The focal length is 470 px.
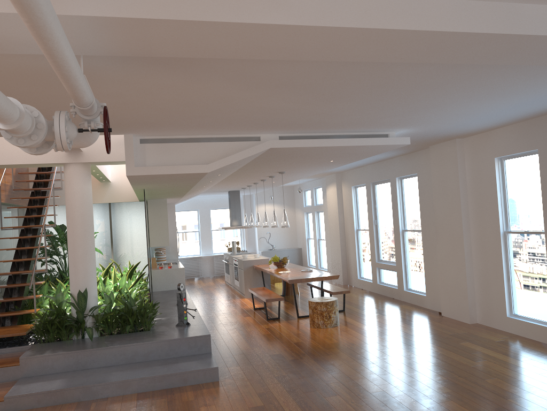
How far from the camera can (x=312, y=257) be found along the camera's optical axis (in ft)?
46.4

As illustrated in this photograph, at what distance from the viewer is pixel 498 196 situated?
6367 millimetres

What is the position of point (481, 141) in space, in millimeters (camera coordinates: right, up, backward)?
(2900, 892, -6619)

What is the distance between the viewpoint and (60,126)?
2464 millimetres

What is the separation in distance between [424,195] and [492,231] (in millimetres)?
1701

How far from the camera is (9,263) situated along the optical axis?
8.50 meters

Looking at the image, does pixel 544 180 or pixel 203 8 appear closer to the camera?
pixel 203 8

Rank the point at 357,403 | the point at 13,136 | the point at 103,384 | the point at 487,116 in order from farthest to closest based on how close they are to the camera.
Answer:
1. the point at 487,116
2. the point at 103,384
3. the point at 357,403
4. the point at 13,136

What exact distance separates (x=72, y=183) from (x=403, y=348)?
464 centimetres

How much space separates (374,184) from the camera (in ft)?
32.7

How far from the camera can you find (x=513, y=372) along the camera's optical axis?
4.81 m

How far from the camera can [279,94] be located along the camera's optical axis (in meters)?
3.85

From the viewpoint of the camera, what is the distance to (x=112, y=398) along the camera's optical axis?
4801 millimetres

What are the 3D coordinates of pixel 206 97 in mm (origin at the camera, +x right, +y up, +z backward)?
(-533, 860, -3768)

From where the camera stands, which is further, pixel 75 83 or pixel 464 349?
pixel 464 349

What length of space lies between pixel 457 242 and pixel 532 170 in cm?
159

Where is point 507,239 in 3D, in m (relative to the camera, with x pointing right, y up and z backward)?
(3.13, -0.45, -6.32)

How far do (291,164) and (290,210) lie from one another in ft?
26.5

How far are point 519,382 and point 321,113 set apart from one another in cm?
320

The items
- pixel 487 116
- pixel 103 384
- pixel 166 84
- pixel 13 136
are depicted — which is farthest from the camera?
pixel 487 116

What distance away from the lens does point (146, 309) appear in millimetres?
6066

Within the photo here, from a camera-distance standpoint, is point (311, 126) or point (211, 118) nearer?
point (211, 118)

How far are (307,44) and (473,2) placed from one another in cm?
91
